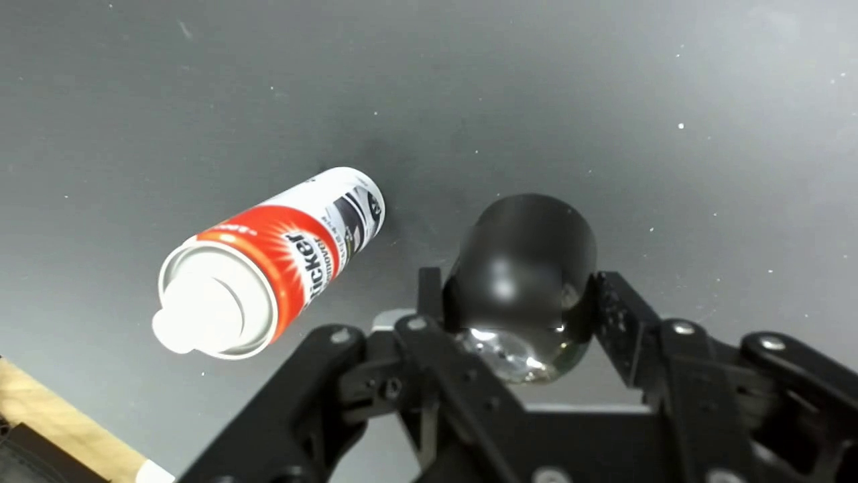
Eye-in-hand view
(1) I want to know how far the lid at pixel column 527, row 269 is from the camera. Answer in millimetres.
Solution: 151 millimetres
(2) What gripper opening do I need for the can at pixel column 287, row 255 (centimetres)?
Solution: 5.1 centimetres
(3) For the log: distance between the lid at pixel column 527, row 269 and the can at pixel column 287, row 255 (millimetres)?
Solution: 103 millimetres
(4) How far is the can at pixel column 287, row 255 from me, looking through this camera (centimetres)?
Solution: 20.3 centimetres
